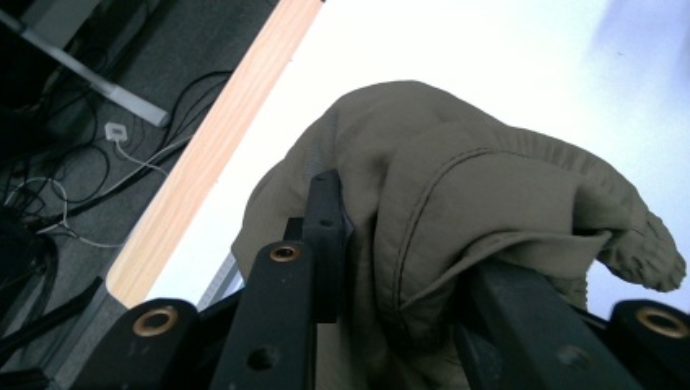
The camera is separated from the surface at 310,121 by 0.456 m.
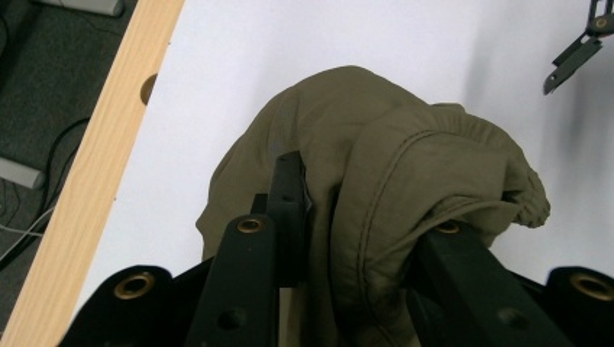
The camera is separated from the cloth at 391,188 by 0.078 m.
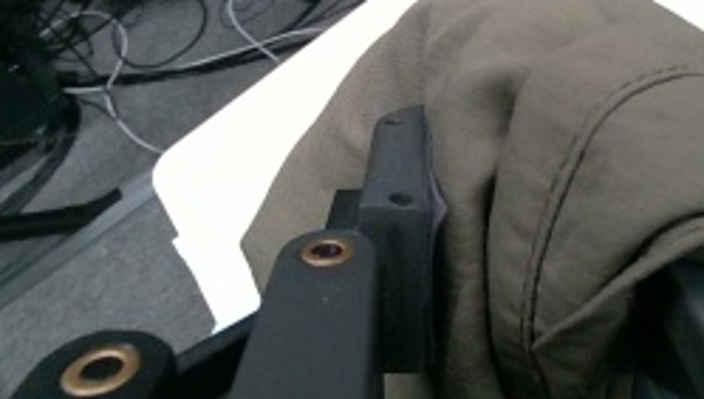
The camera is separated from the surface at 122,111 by 1.512 m.
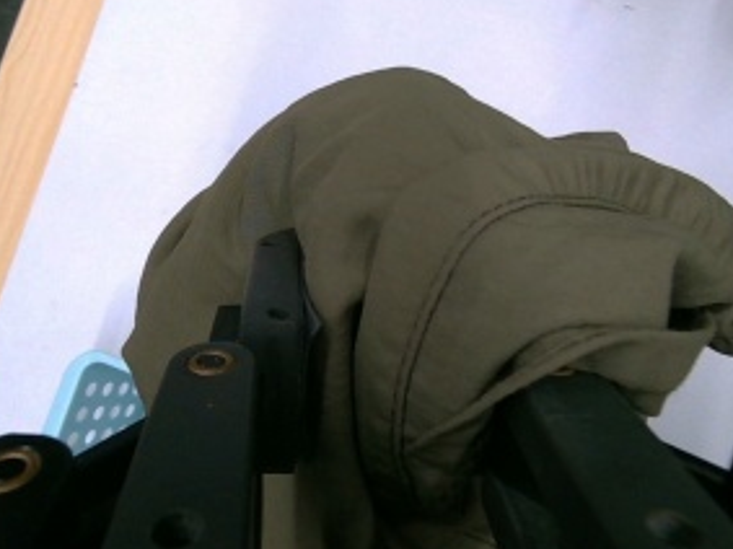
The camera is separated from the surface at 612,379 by 0.080 m.
